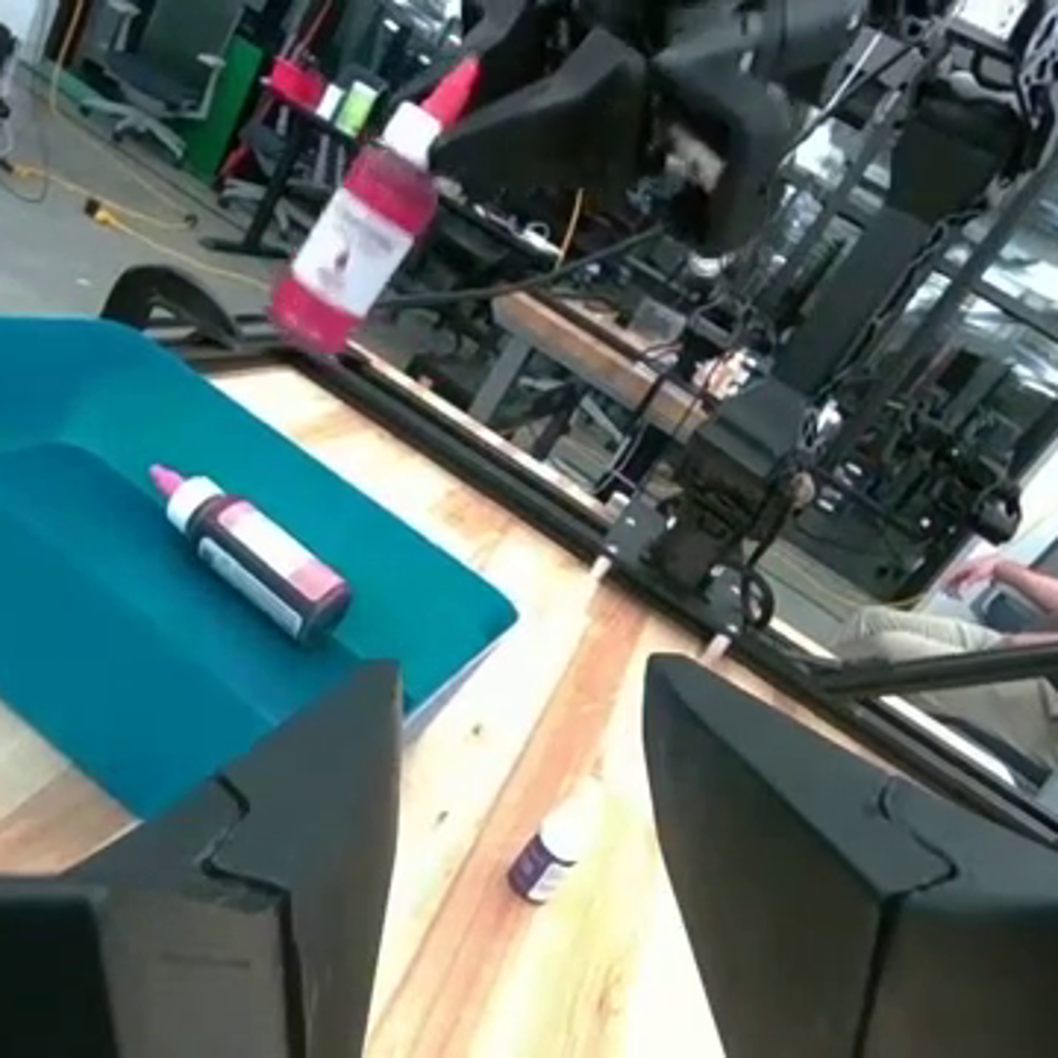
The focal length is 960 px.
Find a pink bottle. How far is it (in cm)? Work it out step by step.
Pixel: (383, 207)
Endpoints: (294, 339), (478, 62)
Apparent size = sqrt((478 - 294)^2 + (339 - 62)^2) = 333 px
Physical size: about 12.5 cm
Distance = focal length * physical size / apparent size = 960 * 12.5 / 333 = 36.0 cm
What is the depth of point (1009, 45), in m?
0.536
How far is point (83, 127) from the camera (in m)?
4.379
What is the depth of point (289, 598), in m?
0.426
